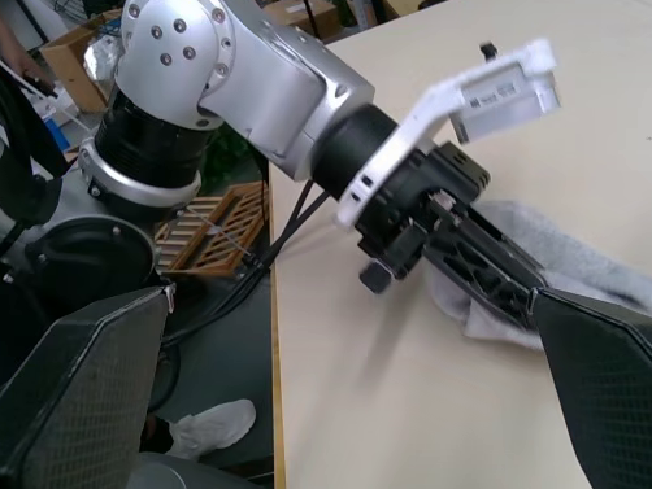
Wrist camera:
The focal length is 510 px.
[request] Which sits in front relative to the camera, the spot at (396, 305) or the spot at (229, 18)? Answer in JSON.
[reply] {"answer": "spot at (229, 18)"}
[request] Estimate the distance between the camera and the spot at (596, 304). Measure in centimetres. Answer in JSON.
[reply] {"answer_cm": 8.7}
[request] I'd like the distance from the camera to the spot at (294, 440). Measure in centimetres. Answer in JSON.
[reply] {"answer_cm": 25.4}
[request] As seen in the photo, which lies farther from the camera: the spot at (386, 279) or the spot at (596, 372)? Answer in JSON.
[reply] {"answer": "spot at (386, 279)"}
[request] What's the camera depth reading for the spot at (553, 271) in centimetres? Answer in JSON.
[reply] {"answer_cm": 25.5}
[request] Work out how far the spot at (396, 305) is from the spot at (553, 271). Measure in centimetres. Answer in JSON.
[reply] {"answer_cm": 8.7}
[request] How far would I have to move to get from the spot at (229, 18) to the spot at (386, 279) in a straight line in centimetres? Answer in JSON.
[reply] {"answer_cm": 13.3}
